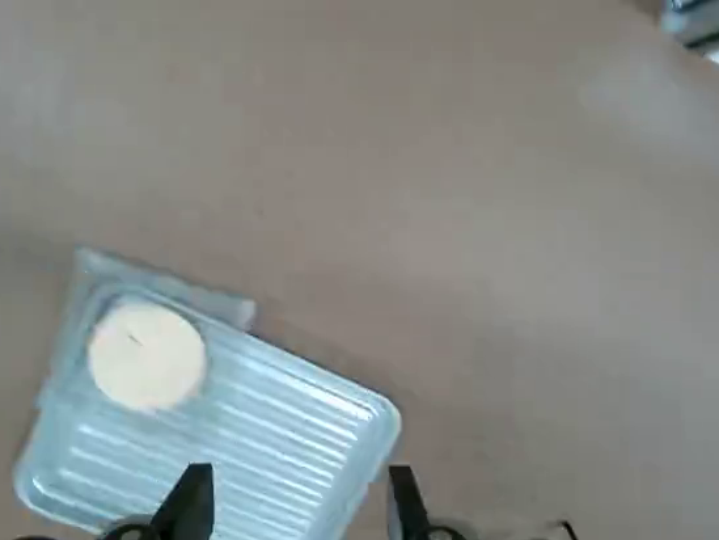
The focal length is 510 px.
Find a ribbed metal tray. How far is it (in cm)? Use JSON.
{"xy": [295, 438], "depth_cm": 42.2}
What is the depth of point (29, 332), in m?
0.374
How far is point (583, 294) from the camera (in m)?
0.434
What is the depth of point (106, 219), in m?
0.363
